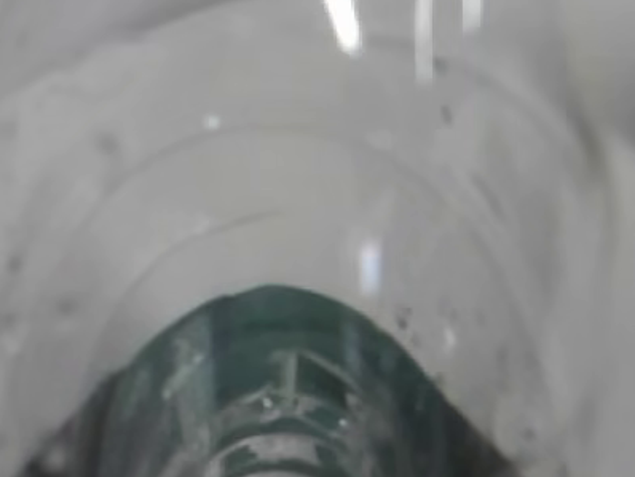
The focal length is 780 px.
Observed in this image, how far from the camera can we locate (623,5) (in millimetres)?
371

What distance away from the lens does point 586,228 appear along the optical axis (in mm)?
289

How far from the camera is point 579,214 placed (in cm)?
29.3

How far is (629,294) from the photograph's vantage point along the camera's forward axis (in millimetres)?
272

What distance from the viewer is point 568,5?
371mm

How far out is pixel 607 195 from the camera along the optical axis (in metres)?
0.299

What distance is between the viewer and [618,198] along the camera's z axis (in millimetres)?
298

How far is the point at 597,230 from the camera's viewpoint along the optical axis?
0.950ft
